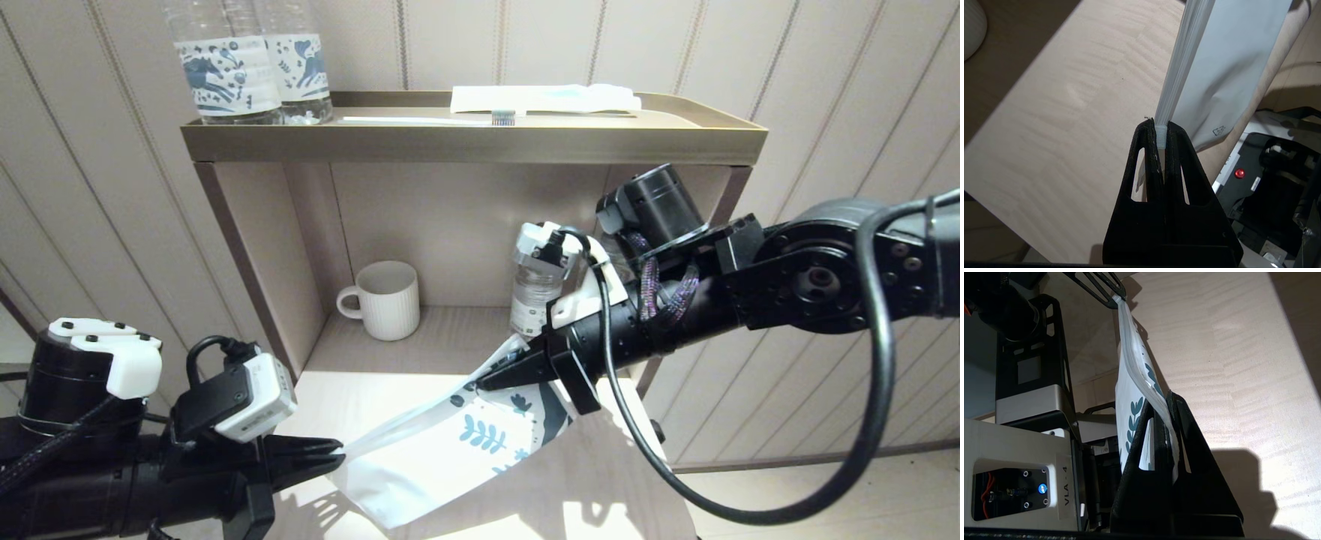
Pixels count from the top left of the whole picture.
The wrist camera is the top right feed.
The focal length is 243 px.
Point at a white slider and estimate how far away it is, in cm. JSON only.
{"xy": [1162, 137], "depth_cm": 11.4}
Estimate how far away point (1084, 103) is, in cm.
22.3
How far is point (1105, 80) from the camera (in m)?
0.227
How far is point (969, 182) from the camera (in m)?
0.216
